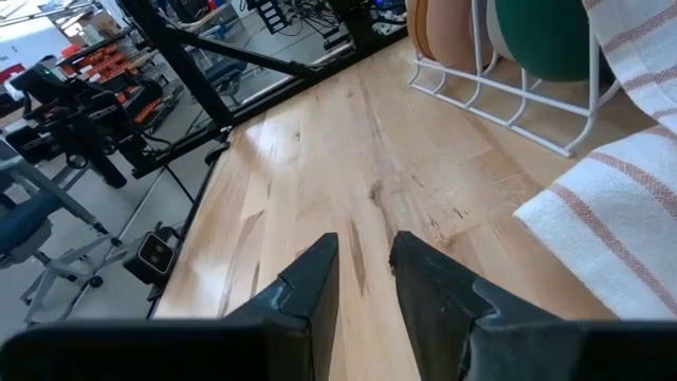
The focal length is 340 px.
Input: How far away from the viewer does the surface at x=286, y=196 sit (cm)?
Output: Relative to the camera, the surface at x=286, y=196 sits at a depth of 45.2 centimeters.
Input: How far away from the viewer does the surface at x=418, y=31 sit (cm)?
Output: Seen from the camera, the surface at x=418, y=31 lies at a depth of 44.2 centimeters.
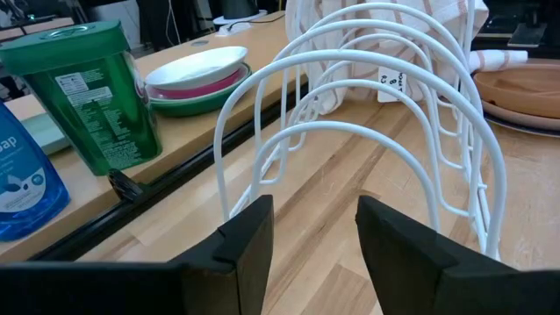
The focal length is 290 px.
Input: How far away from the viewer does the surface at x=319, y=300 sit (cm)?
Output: Relative to the camera, the surface at x=319, y=300 sits at a depth of 22.5 centimeters.
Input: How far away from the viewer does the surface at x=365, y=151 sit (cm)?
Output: Seen from the camera, the surface at x=365, y=151 lies at a depth of 39.0 centimeters.
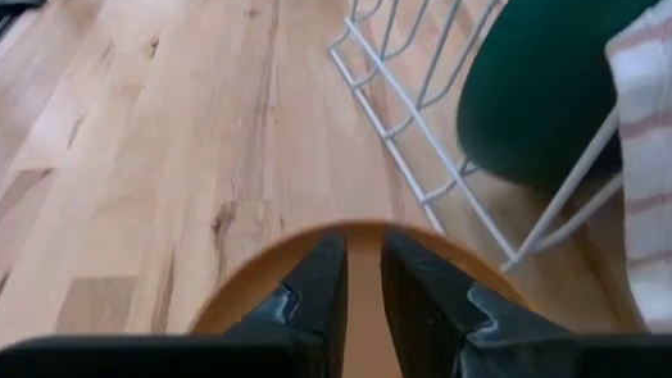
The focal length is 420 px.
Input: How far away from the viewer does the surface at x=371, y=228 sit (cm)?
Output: Relative to the camera, the surface at x=371, y=228 sits at a depth of 22.8 centimeters.
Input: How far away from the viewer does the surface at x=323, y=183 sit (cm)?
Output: Seen from the camera, the surface at x=323, y=183 lies at a depth of 32.5 centimeters.
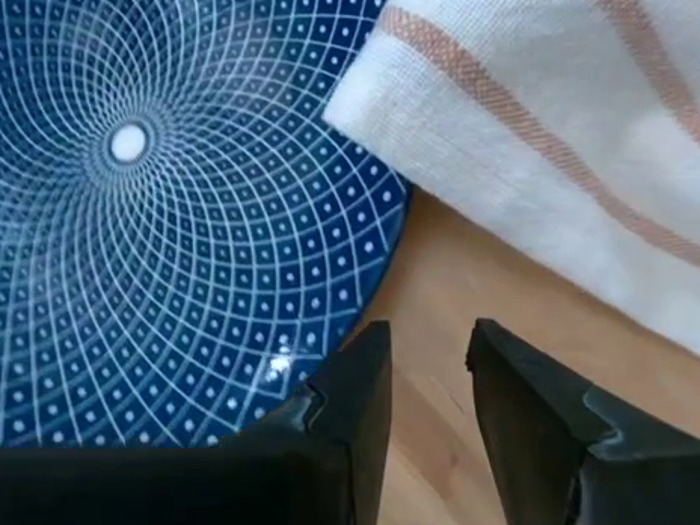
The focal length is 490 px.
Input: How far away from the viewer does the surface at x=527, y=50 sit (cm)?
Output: Relative to the camera, the surface at x=527, y=50 sits at a depth of 11.7 centimeters.
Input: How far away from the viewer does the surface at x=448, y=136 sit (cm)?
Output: Seen from the camera, the surface at x=448, y=136 lies at a depth of 12.3 centimeters.
